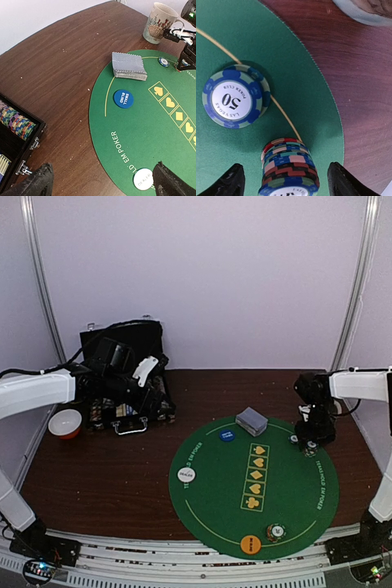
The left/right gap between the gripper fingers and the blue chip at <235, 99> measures 3.2 centimetres left.
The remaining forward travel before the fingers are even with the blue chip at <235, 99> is 1.2 centimetres.
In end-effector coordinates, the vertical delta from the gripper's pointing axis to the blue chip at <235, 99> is 5.3 centimetres up.
